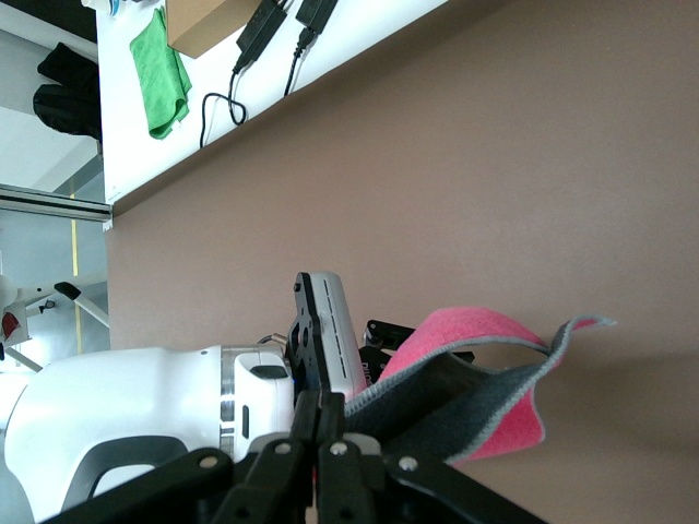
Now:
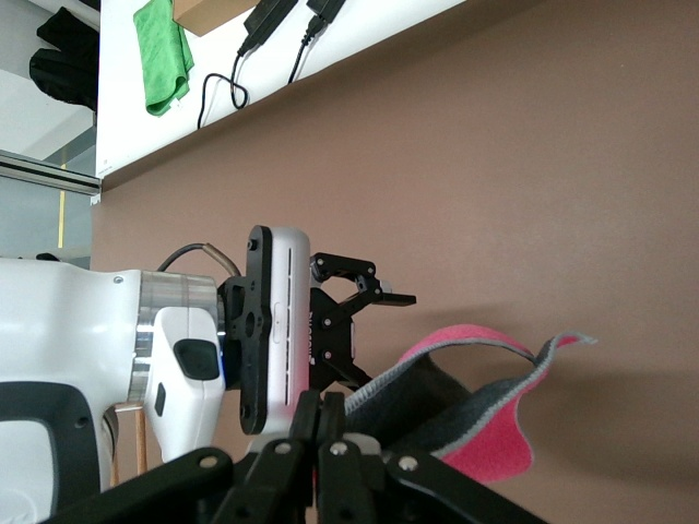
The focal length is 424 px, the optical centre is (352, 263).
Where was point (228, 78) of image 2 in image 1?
[226, 96]
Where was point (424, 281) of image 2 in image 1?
[433, 275]
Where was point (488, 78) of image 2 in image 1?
[478, 72]
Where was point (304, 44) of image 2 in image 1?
[296, 56]
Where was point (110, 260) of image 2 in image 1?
[127, 283]
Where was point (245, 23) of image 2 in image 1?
[237, 42]
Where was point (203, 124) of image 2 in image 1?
[205, 143]
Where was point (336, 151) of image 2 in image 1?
[337, 157]
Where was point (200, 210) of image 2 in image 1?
[209, 226]
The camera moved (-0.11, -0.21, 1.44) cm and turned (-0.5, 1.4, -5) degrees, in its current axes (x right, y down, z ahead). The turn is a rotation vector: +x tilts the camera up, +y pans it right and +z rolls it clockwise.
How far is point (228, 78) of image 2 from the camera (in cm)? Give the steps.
In image 1: (226, 96)
Lens distortion: small
With the camera's turn undone = (226, 96) rotated by (0.5, -1.4, 5) degrees = (230, 80)
Parallax in x = 230 - 228 = 2 px, too small to triangulate
Depth ≈ 84.8 cm
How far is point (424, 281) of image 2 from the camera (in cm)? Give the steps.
In image 1: (433, 275)
Lens distortion: small
With the camera's turn undone = (433, 275) rotated by (0.5, -1.4, 5) degrees = (421, 278)
Parallax in x = 421 - 424 = -3 px, too small to triangulate
Depth ≈ 56.9 cm
